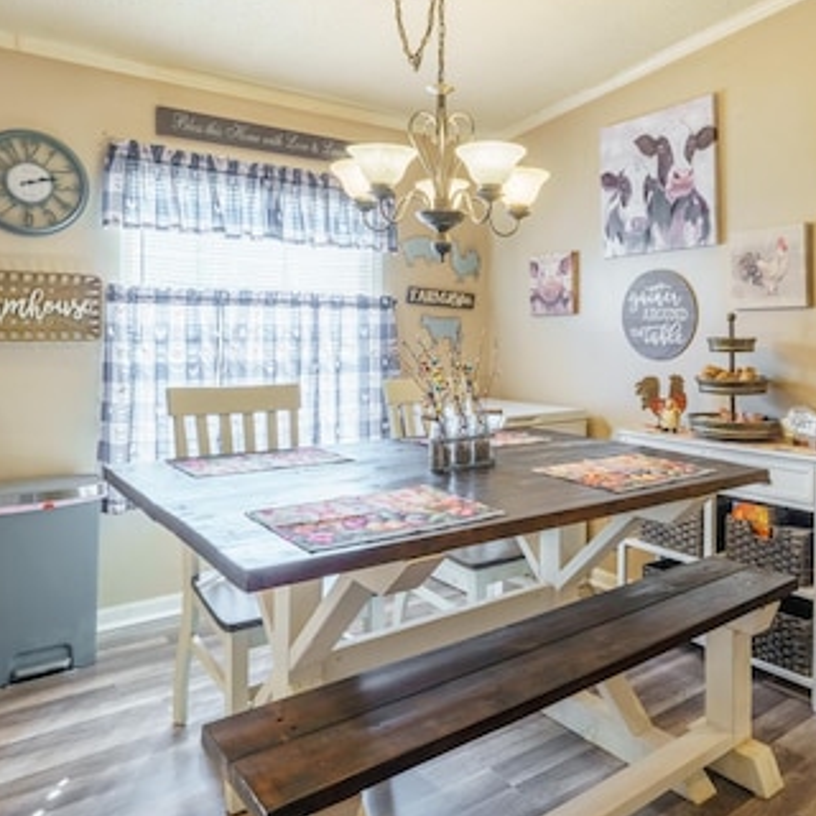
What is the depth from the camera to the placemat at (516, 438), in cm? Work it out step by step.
Opposite edges: (491, 438), (548, 438)
Actual size across the view ≈ 21.7 cm
Size in pixels = 548 - 491 = 57 px
Focal length ≈ 690 px
Depth = focal length * actual size / size in pixels = 690 * 21.7 / 57 = 262.7 cm
